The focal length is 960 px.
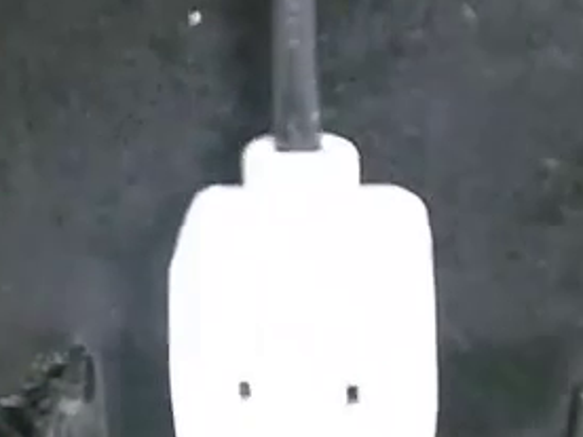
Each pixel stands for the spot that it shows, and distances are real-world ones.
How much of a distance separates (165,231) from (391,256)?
2.9 cm

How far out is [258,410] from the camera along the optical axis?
4.27 inches

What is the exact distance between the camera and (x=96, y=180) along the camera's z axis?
0.12m

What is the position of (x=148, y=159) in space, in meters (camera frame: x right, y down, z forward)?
(-0.017, -0.007, 0.116)

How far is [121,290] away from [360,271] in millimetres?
34

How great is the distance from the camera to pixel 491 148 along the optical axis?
4.57 inches

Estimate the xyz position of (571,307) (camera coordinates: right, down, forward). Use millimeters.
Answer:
(35, 11, 127)

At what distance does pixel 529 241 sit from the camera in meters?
0.12

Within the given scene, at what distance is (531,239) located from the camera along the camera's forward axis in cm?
12.2

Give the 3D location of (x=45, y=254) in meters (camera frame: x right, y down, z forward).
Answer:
(-0.032, 0.005, 0.122)

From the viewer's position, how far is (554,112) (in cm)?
11.4

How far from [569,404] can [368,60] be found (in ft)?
0.19

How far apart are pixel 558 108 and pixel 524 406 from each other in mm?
43

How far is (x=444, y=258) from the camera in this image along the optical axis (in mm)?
123

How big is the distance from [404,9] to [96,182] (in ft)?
0.14

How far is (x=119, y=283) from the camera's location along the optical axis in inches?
4.89

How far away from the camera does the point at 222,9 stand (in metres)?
0.11
